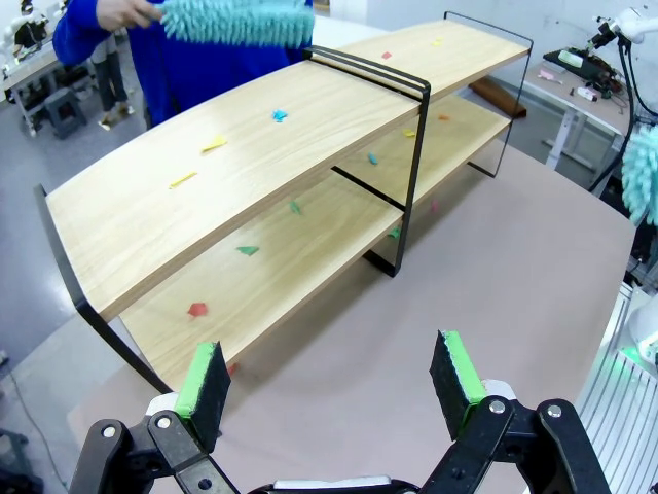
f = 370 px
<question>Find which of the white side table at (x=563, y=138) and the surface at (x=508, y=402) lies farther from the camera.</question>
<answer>the white side table at (x=563, y=138)</answer>
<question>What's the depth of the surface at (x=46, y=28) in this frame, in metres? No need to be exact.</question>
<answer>2.51 m</answer>
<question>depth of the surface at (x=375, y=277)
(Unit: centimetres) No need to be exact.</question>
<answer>67 cm</answer>
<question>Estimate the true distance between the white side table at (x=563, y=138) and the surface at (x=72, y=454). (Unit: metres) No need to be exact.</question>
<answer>2.77 m</answer>
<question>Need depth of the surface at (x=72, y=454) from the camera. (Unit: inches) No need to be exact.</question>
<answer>46 in</answer>
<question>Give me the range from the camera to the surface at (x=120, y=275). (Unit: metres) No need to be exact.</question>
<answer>0.25 m</answer>
